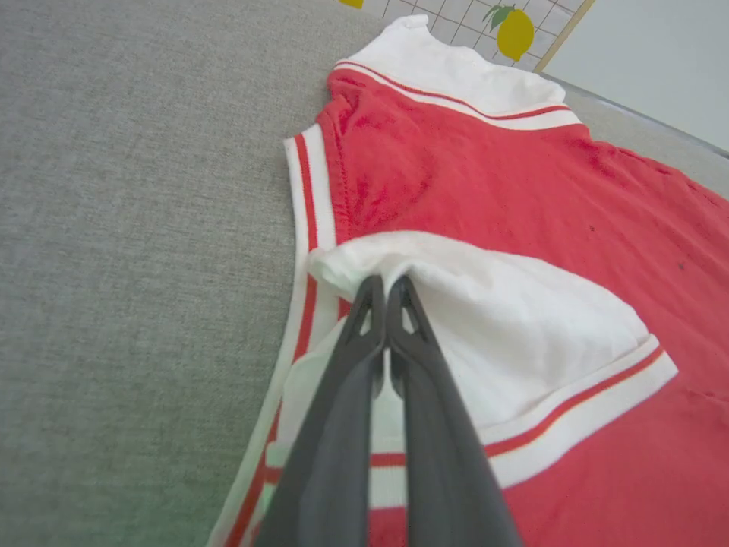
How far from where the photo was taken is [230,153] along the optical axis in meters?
0.157

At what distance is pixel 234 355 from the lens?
0.119 meters

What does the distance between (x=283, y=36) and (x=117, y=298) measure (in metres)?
0.176

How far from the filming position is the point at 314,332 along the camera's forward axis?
127 millimetres

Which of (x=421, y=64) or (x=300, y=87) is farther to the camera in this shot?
(x=421, y=64)

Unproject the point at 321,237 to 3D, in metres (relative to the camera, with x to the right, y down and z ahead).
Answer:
(-0.017, -0.014, 0.146)

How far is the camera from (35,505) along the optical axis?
0.090m

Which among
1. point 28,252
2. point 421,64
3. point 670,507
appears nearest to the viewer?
point 28,252

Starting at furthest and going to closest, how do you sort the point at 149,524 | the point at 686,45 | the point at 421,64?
the point at 686,45, the point at 421,64, the point at 149,524

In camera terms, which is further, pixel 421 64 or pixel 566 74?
pixel 566 74

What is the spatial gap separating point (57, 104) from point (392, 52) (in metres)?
0.174

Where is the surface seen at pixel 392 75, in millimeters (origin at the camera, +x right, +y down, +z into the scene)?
(16, -113, 206)

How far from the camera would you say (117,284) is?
0.119 metres

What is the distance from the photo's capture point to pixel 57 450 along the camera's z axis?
0.314 ft

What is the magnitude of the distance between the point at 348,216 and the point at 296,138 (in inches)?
1.77

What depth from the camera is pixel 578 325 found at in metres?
0.142

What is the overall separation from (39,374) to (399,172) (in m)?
0.147

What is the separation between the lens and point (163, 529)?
9.6 cm

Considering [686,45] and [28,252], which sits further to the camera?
[686,45]

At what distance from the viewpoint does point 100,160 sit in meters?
0.138

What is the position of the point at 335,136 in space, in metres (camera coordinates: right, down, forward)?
(-0.014, -0.063, 0.169)

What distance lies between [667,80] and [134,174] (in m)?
1.352

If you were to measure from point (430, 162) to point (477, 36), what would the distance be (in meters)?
0.723
